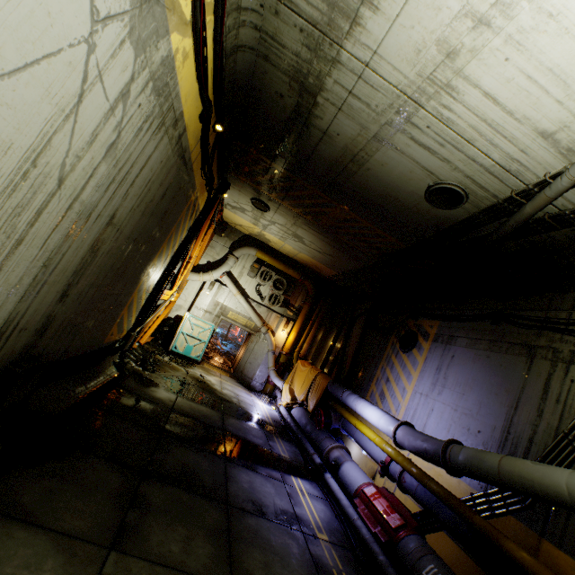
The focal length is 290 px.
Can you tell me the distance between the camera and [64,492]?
3596 mm

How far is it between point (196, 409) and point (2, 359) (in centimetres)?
572

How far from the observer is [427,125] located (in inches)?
191

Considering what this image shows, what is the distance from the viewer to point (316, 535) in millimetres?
5293

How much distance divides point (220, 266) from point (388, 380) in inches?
376

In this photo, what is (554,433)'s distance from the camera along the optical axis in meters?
5.11

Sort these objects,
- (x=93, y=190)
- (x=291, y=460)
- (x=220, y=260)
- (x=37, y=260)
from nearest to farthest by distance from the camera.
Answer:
(x=37, y=260) < (x=93, y=190) < (x=291, y=460) < (x=220, y=260)

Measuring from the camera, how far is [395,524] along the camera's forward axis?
18.4 feet

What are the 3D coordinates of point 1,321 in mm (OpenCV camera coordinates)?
(-3042, 358, 3057)

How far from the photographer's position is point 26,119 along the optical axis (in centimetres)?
218

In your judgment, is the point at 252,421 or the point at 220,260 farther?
the point at 220,260

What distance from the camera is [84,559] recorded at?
2959mm

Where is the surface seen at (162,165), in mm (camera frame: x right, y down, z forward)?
(-2103, -2043, 4824)

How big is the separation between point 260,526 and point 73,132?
6.00 meters

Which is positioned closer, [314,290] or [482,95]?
[482,95]

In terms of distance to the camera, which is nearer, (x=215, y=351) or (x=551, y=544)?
(x=551, y=544)

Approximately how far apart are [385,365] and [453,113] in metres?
8.12

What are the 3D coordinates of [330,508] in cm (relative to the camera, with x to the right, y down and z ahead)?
(98, 504, 657)

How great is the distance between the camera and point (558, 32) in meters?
3.12

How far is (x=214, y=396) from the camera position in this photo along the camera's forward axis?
10406 mm

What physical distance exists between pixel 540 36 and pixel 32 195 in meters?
5.53

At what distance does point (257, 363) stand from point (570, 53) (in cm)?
1457

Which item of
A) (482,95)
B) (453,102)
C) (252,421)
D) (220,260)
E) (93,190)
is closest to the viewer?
(93,190)
